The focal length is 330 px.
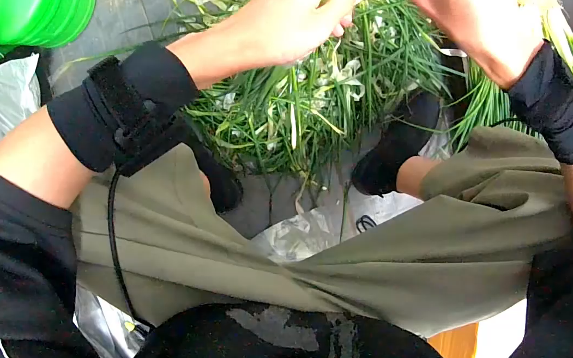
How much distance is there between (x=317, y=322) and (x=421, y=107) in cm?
55.4

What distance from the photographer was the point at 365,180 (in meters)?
0.787

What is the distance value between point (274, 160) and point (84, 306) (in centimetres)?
49.2

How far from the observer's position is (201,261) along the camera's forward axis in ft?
1.175

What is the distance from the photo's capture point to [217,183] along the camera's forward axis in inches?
30.26

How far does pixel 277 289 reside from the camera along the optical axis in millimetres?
398

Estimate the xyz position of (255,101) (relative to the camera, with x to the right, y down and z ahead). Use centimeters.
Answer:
(-6.0, -15.3, 64.4)

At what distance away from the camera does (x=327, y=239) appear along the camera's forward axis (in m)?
0.637

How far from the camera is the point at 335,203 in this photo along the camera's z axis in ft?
2.600

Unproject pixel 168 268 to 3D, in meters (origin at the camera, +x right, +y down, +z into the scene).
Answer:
(-0.121, 0.092, 0.319)

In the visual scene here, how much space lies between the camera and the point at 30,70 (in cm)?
51.1

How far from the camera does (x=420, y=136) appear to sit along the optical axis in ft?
2.515

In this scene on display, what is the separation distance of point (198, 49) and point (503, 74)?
22.3 cm

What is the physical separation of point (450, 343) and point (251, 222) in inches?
24.77

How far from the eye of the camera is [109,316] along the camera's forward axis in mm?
545

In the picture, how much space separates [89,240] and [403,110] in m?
0.664

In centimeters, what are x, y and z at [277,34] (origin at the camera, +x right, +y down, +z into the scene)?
(-0.6, -10.2, 21.9)

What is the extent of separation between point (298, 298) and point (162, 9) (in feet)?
2.157
